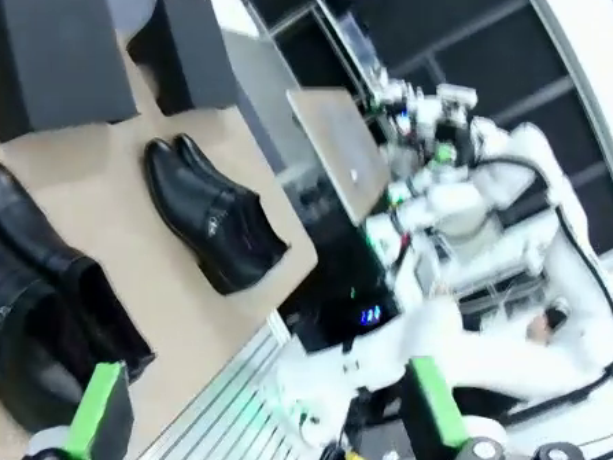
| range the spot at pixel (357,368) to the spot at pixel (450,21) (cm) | 403 |
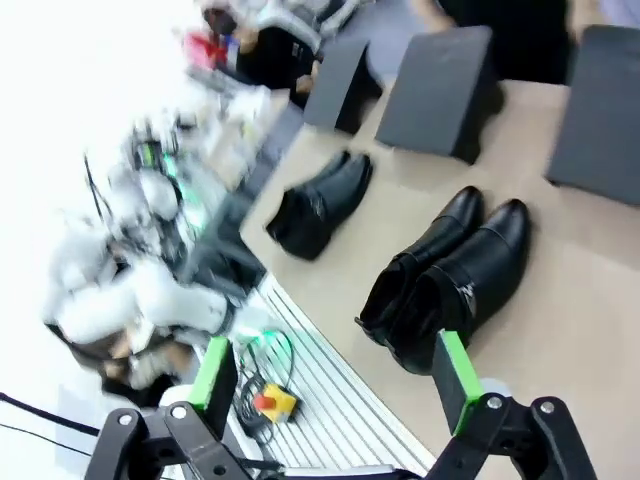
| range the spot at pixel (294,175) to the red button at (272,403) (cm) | 64 |
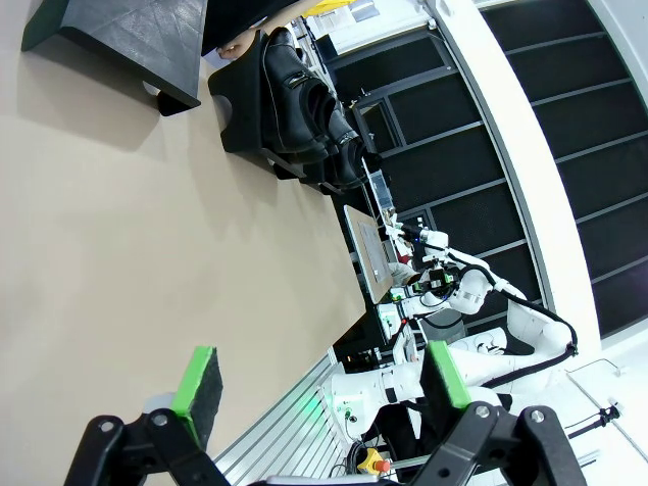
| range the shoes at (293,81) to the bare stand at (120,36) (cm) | 35 |
